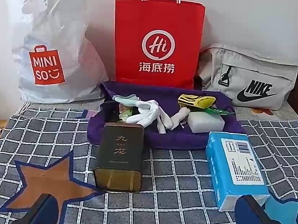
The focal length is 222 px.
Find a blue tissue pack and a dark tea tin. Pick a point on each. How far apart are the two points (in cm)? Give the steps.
Blue tissue pack: pixel (237, 168), depth ≈ 36.8 cm
Dark tea tin: pixel (120, 158), depth ≈ 36.3 cm
Gap in the image plane ≈ 20.6 cm
Depth gap = 36.8 - 36.3 = 0.5 cm
Total distance = √(gap in the image plane² + depth gap²) = √(20.6² + 0.5²) = 20.6 cm
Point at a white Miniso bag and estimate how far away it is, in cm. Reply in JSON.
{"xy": [53, 46], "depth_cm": 44.0}
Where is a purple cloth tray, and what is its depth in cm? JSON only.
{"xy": [176, 138], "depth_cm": 45.9}
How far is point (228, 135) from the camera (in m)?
0.438
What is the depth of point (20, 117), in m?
0.508
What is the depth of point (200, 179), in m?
0.419
